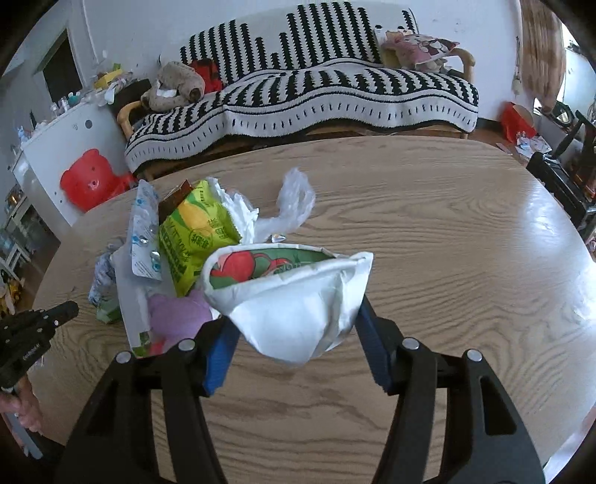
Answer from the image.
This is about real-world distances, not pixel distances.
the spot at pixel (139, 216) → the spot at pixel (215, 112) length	29.8 inches
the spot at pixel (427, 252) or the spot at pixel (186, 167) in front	the spot at pixel (427, 252)
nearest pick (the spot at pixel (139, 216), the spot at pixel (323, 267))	the spot at pixel (323, 267)
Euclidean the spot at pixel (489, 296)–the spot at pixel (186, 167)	42.4 inches
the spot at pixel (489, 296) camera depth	6.0 inches
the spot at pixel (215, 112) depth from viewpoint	28.9 inches
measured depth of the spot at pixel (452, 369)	2.4 inches
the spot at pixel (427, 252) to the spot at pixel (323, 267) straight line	6.0 inches
